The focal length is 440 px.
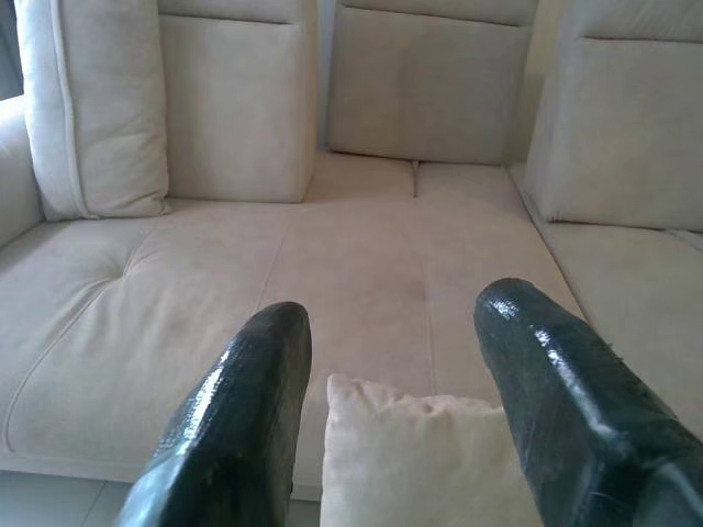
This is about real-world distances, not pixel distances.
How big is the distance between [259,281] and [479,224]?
1.642ft

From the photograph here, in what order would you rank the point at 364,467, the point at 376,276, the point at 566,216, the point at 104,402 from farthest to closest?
the point at 566,216, the point at 376,276, the point at 104,402, the point at 364,467

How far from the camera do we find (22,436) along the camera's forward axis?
1.955 feet

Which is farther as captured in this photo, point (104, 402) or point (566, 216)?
point (566, 216)

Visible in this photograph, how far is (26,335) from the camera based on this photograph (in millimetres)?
672

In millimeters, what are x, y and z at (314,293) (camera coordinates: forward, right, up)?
(762, -65, -45)

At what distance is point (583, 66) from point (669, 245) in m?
0.420

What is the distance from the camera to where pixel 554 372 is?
0.221 feet

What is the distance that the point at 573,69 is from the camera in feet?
3.045

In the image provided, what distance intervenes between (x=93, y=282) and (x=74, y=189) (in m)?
0.233

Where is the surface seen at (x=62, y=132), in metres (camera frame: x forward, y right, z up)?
(0.847, -0.559, 0.261)

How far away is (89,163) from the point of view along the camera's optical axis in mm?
863

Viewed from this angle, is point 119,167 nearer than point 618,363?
No

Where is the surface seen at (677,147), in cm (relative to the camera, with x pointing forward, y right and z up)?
(94.3, 69.3, 25.7)

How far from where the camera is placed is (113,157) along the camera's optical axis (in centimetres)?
87.1

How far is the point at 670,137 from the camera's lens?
36.97 inches

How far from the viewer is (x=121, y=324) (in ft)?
2.282

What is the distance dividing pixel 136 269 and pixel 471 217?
0.699 meters

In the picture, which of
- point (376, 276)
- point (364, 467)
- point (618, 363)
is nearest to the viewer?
point (618, 363)

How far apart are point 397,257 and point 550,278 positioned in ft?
0.986

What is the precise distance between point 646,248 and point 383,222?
0.557 m

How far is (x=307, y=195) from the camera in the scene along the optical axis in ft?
3.436

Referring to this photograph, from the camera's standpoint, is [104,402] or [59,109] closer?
[104,402]
